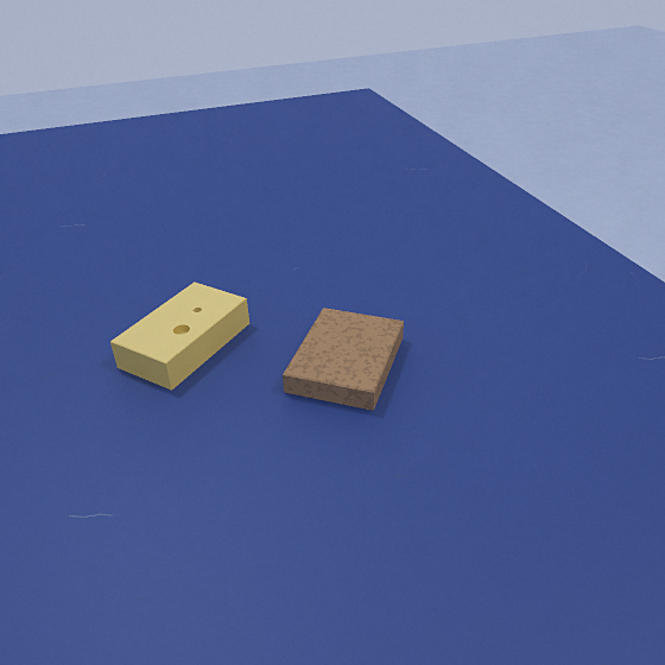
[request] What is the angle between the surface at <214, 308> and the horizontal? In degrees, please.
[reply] 0 degrees
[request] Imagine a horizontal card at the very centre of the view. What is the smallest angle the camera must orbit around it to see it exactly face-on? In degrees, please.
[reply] 54 degrees
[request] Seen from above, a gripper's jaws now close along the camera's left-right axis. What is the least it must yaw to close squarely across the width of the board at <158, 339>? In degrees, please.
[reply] 31 degrees
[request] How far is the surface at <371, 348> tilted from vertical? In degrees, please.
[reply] 90 degrees
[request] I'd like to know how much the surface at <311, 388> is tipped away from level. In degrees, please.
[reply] 90 degrees
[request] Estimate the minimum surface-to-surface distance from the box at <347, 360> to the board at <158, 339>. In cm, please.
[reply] 4.4 cm
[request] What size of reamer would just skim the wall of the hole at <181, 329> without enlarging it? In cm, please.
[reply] 0.9 cm
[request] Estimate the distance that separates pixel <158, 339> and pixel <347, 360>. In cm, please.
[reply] 10.4 cm
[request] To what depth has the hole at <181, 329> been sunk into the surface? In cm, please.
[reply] 0.4 cm
